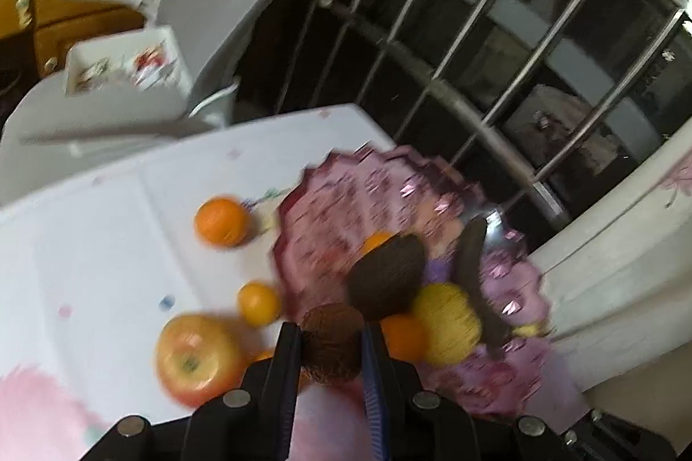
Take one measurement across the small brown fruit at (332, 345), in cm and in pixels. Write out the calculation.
Real size ≈ 3.1 cm
Opposite edges: (327, 304), (337, 382)
Size in the image = sqrt((337 - 327)^2 + (382 - 304)^2) = 79 px
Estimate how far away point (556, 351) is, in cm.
36.6
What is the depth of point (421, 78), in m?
0.528
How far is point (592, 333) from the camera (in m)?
0.324
